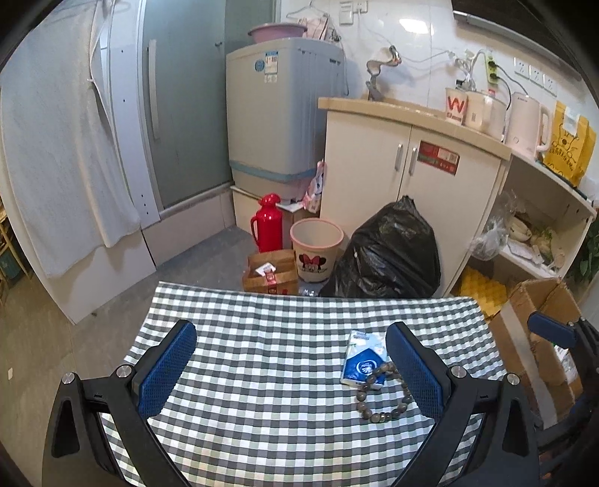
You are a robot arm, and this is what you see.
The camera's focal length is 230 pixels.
[request] Could you estimate how far the point at column 348, row 84 is from the camera?
[reply] around 95.8 cm
[request] What's the depth of the point at column 185, row 265 in this frame?
[reply] around 118.1 cm
[request] What depth does the camera see the point at column 362, row 165 at?
[reply] around 82.4 cm
[request] Checking: how far is the point at column 322, row 388 from the point at column 348, row 84?
[reply] around 132.6 cm
[request] In this picture, how far from the camera is the point at column 386, row 271?
[reply] around 76.4 cm
